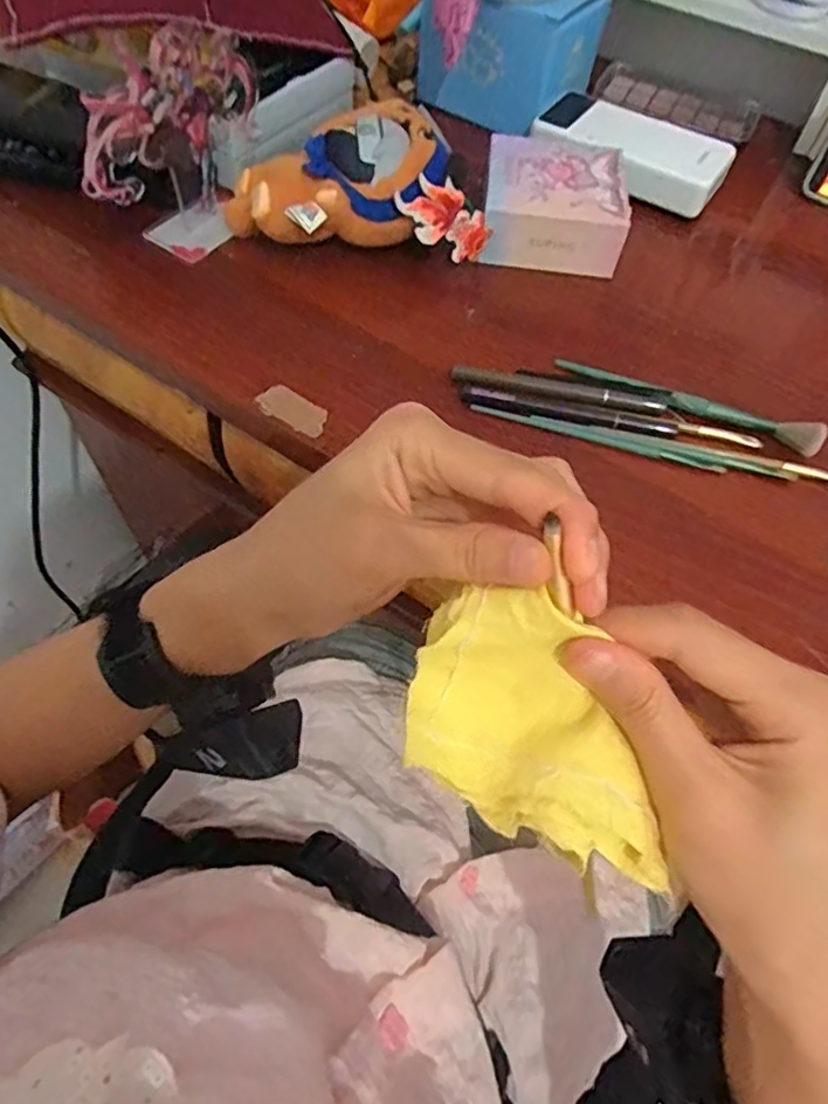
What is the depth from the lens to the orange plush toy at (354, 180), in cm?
43.2
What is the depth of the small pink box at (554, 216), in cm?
46.8
